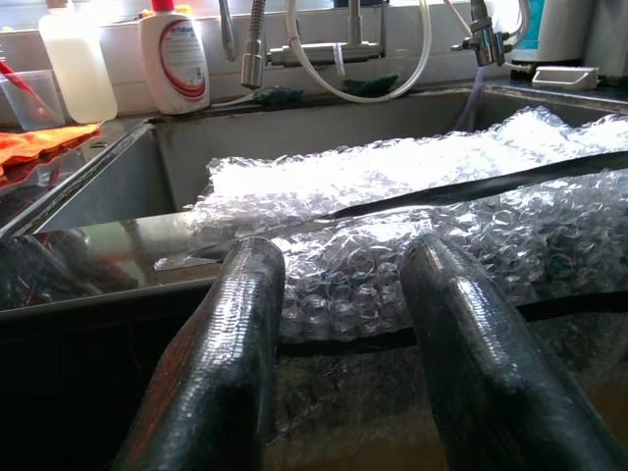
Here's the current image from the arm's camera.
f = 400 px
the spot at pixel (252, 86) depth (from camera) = 44.2 centimeters
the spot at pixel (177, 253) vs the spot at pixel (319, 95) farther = the spot at pixel (319, 95)
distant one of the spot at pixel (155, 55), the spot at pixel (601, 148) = the spot at pixel (155, 55)
